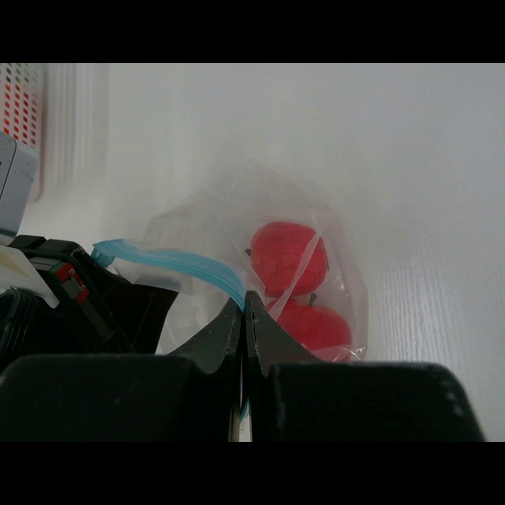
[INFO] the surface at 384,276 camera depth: 27.7cm
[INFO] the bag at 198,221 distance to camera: 33.1cm
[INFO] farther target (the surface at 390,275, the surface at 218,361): the surface at 390,275
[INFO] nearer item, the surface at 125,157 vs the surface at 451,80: the surface at 451,80
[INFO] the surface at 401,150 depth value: 28.6cm
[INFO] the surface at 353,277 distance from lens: 28.3cm
